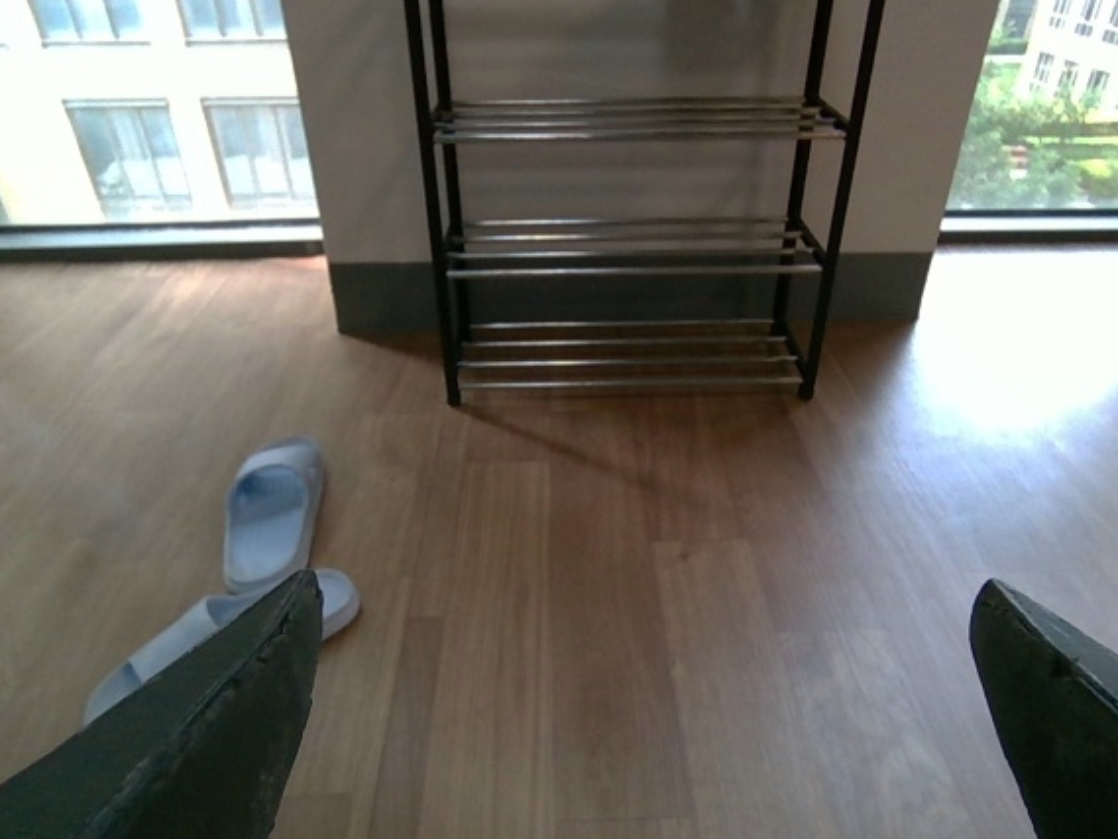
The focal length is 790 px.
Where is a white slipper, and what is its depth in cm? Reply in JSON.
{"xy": [276, 494], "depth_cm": 87.5}
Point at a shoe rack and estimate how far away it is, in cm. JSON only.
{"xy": [494, 252], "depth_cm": 119.1}
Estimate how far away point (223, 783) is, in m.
0.076
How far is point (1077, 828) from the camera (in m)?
0.080
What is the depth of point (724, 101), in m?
1.069
